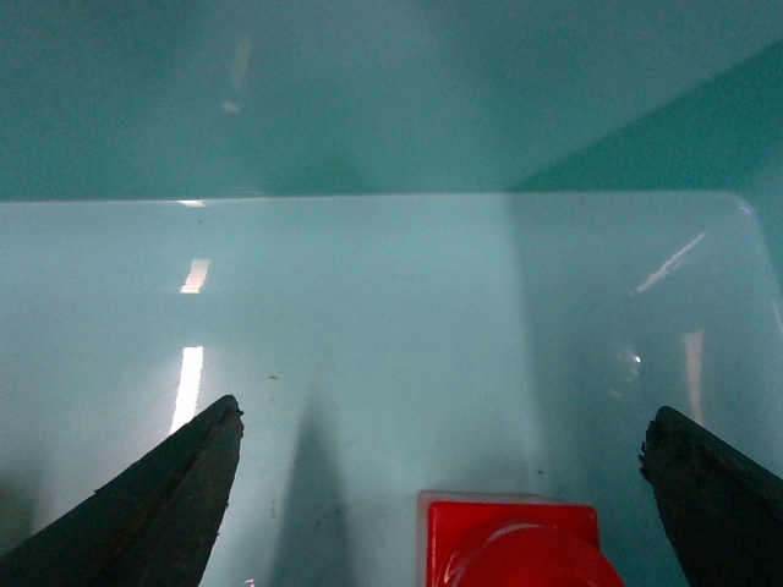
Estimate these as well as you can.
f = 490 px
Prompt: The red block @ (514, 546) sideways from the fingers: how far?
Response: 0.3 in right.

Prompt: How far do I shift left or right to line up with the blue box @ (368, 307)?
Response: 0.7 in left.

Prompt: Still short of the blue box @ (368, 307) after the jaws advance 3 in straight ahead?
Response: No.

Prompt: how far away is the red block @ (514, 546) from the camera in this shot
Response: ~2.8 in.

